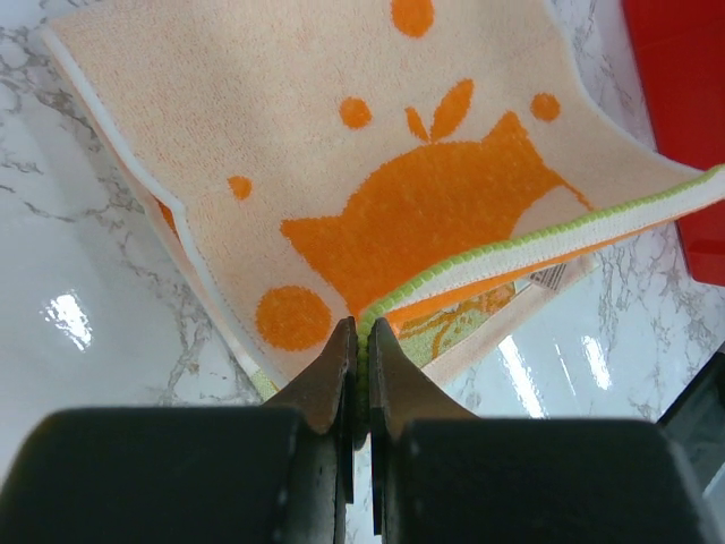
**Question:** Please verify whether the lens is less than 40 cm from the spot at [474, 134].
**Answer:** yes

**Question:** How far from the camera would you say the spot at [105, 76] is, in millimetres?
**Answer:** approx. 171 mm

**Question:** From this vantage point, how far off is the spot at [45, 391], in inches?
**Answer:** approx. 7.1 in

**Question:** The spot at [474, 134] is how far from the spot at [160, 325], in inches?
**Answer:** approx. 7.5 in

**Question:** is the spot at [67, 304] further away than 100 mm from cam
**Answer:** yes

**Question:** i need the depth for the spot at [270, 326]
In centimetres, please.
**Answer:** approx. 19.5 cm

